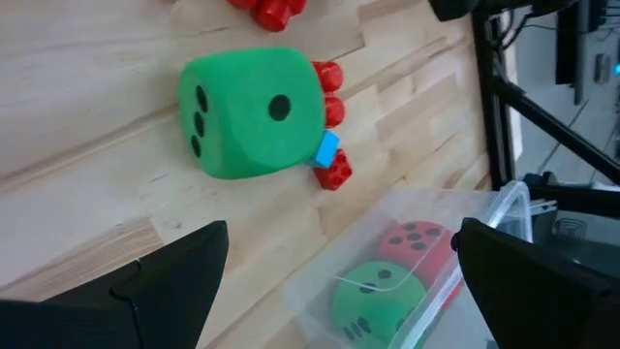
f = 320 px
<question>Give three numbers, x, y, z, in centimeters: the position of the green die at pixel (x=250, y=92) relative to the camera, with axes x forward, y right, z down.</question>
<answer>(18.7, -3.7, -5.0)</answer>
